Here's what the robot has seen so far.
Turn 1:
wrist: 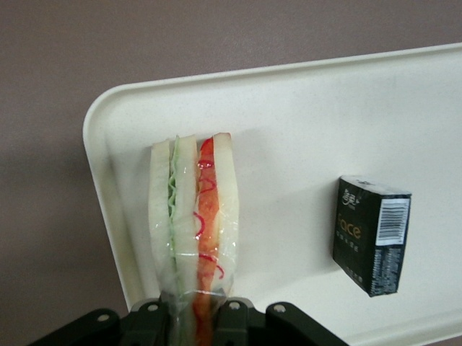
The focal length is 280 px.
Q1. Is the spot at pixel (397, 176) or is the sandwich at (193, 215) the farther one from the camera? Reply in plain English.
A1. Between the spot at pixel (397, 176) and the sandwich at (193, 215), the one lying at greater depth is the spot at pixel (397, 176).

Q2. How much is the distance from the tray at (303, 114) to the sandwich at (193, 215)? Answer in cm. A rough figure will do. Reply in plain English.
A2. The vector from the tray at (303, 114) to the sandwich at (193, 215) has a length of 13 cm.

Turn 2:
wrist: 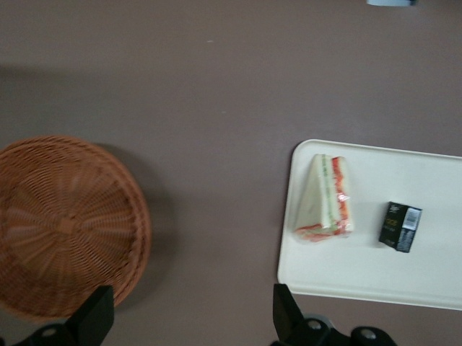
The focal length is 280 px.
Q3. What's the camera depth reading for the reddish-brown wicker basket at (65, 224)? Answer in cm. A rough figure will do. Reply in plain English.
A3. The range from the camera to the reddish-brown wicker basket at (65, 224) is 46 cm.

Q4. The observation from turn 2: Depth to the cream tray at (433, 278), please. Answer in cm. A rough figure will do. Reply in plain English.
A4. The depth of the cream tray at (433, 278) is 48 cm.

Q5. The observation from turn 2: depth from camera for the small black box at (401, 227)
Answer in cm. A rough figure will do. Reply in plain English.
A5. The image puts the small black box at (401, 227) at a depth of 42 cm.

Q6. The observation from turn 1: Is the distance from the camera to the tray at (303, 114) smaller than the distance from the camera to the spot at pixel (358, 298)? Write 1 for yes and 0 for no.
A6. 1

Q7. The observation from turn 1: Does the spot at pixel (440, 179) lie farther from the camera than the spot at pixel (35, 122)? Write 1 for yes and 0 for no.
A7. 1

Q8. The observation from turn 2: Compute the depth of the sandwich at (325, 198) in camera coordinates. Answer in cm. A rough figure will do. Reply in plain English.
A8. The range from the camera to the sandwich at (325, 198) is 42 cm.

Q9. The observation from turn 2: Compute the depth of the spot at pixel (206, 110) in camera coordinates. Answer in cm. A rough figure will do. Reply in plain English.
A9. Measured from the camera, the spot at pixel (206, 110) is 47 cm away.

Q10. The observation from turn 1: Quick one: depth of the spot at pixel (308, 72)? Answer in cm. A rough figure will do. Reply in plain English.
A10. The spot at pixel (308, 72) lies at roughly 21 cm from the camera.

